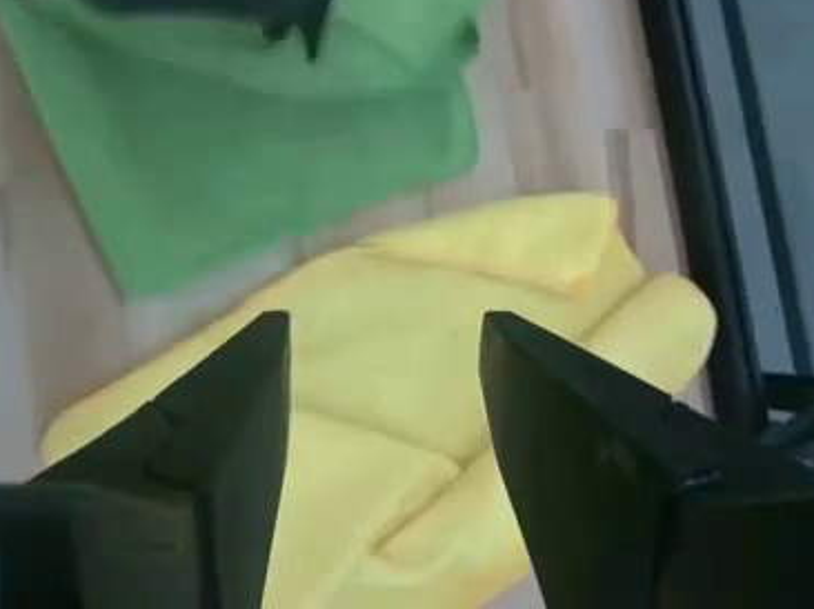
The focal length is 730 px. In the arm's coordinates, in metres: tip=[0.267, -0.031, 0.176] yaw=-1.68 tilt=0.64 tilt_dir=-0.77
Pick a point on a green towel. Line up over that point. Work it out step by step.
Green towel: at (230, 141)
Where the gripper would land: (144, 318)
Offset right in the picture ≈ 0.033 m
Offset up in the picture ≈ 0.075 m
Picture right, in the arm's axes = (cos(yaw), sin(yaw)) = (cos(-1.68), sin(-1.68)) = (-0.109, -0.994)
Picture up, in the arm's axes = (-sin(yaw), cos(yaw)) = (0.994, -0.109)
Move = offset right × picture right + offset up × picture up = 0.033 × (-0.109, -0.994) + 0.075 × (0.994, -0.109) = (0.071, -0.041) m
Target = tip + move = (0.267, -0.031) + (0.071, -0.041) = (0.338, -0.072) m
Length of the move = √(0.071² + (-0.041)²) = 0.082 m
Lined up to begin with (within 0.02 m)? 0.082 ≥ 0.02, so no
